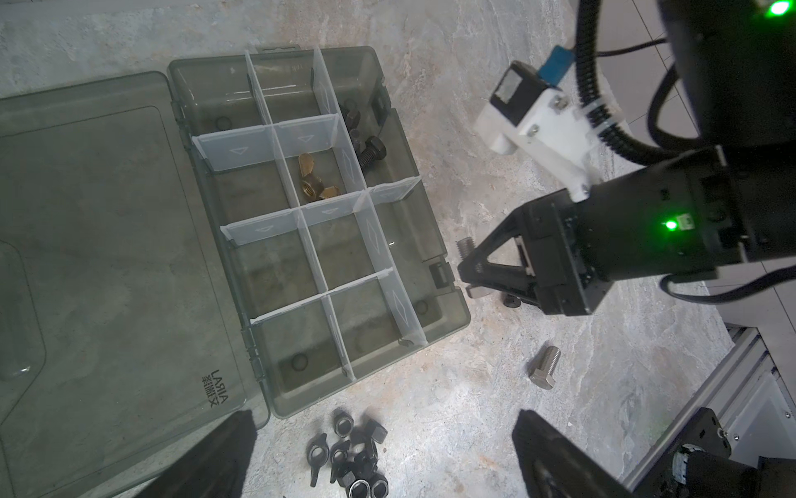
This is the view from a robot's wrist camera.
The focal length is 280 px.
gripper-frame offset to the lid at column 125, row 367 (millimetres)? 212 mm to the left, 87 mm down, 110 mm forward.
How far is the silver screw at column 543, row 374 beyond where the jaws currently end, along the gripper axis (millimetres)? 178 mm.
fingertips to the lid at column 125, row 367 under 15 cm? No.
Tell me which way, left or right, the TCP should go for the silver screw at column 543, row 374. Right.
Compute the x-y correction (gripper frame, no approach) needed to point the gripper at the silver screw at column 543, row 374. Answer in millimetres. 193 mm to the right, 173 mm down.
